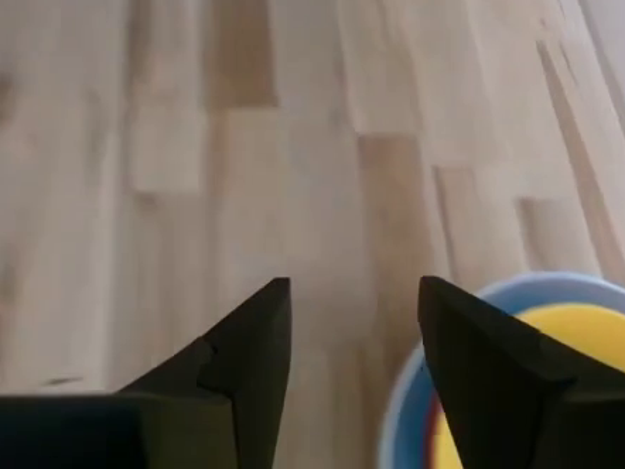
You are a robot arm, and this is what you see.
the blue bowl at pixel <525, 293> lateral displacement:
0.08 metres right
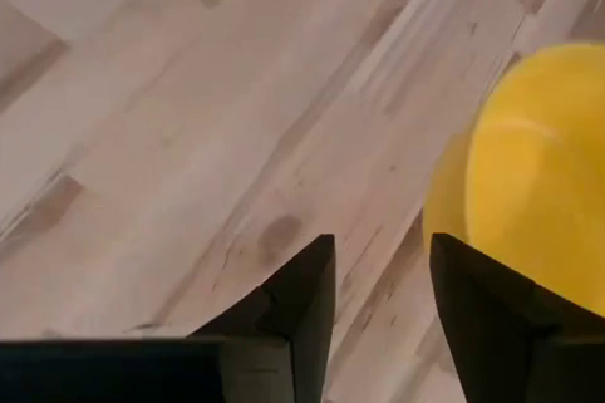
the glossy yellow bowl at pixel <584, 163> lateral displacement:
0.09 metres right
